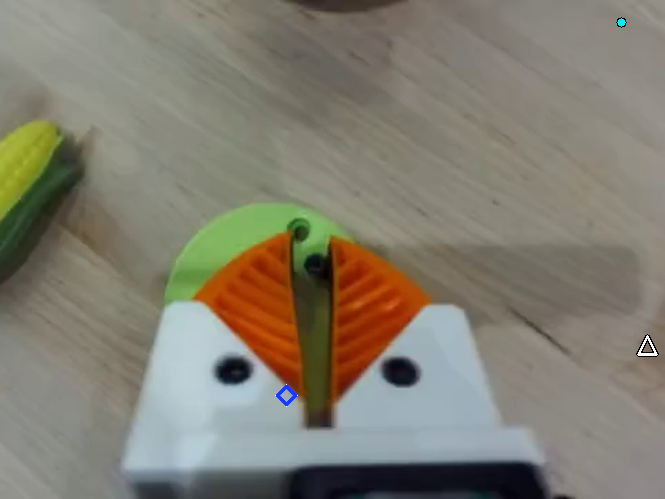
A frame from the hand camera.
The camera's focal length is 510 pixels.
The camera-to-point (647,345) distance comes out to 22.0 centimeters.
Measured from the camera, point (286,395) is 12.7 centimeters away.
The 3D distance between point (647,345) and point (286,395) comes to 17.1 centimeters.
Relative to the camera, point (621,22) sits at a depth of 23.6 centimeters.
